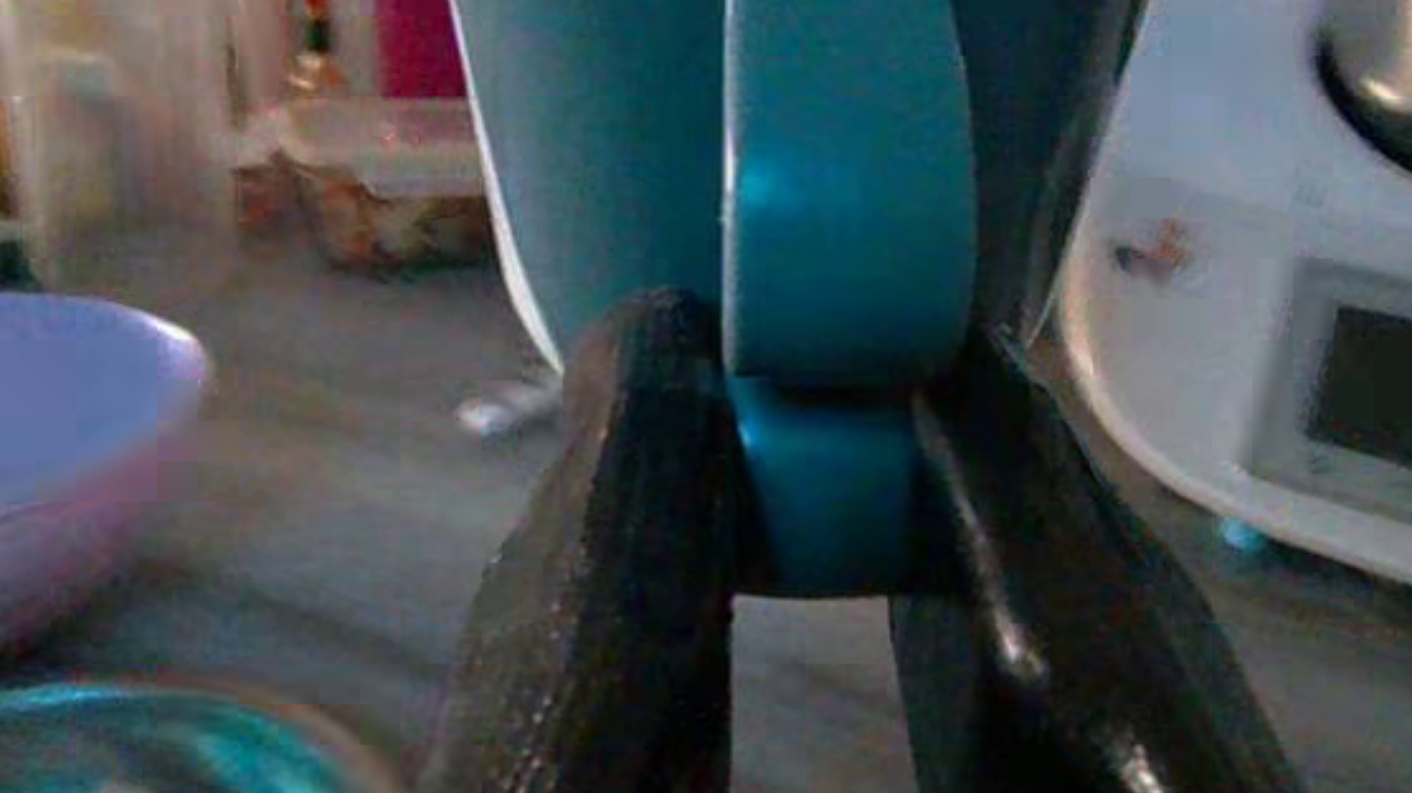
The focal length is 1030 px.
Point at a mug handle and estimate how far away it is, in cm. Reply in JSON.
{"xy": [853, 211], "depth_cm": 6.5}
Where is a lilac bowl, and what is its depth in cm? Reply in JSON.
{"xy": [57, 401], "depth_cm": 30.8}
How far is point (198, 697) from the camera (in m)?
0.25
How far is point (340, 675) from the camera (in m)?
0.28
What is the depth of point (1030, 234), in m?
0.10
